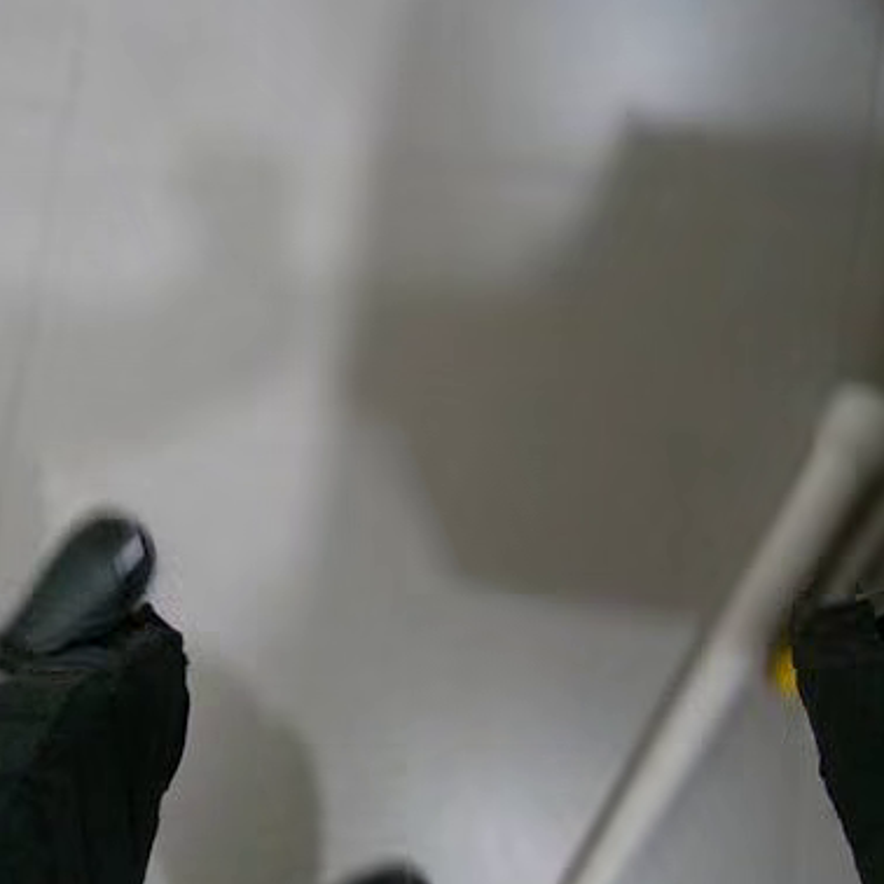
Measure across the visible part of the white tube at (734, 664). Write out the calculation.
True size: about 4.0 cm
Edge pixels: (700, 645), (753, 675)
Size in pixels = sqrt((753 - 700)^2 + (675 - 645)^2) = 61 px
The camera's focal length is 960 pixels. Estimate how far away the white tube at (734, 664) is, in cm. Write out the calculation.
Distance = focal length * true size / size in pixels = 960 * 4.0 / 61 = 63.0 cm
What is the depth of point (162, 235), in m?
0.71
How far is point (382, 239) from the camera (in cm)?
71.0
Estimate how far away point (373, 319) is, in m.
0.70
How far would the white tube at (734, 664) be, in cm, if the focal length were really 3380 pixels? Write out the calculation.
Distance = focal length * true size / size in pixels = 3380 * 4.0 / 61 = 221.6 cm
